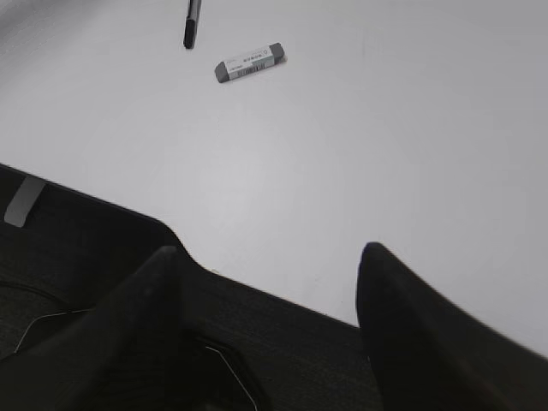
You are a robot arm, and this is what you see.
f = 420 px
gripper aim correction toward the eraser: left 1.4 cm, up 2.1 cm
fingertips to the eraser along approach axis: 29.0 cm
